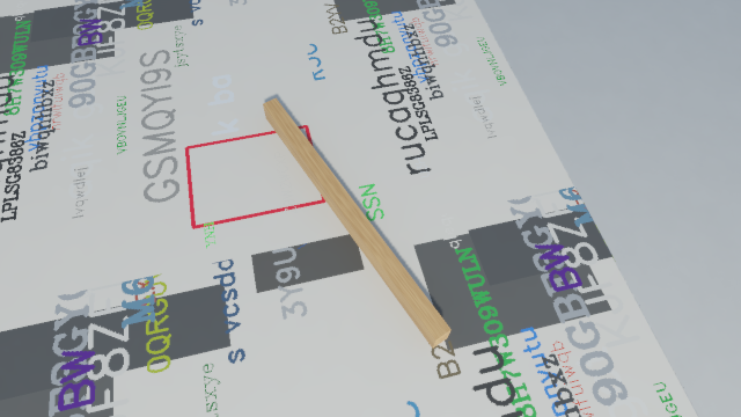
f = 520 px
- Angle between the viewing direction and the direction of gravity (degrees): 31
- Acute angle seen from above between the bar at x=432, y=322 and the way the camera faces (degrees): 35
